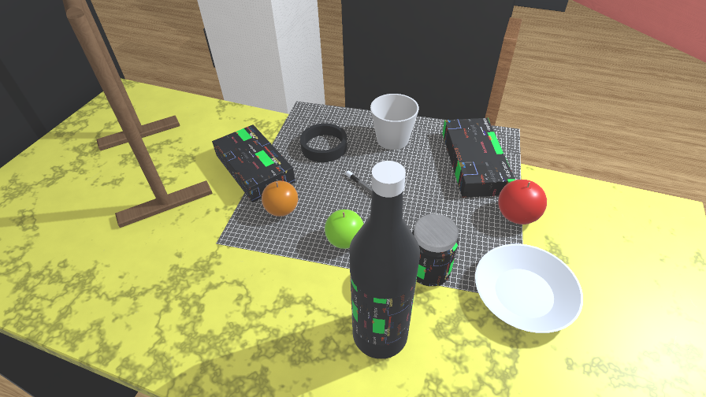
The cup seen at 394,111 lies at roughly 89.4 cm from the camera.
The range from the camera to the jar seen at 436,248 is 59.4 cm.
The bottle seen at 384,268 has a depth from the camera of 44.8 cm.
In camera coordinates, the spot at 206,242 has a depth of 72.9 cm.
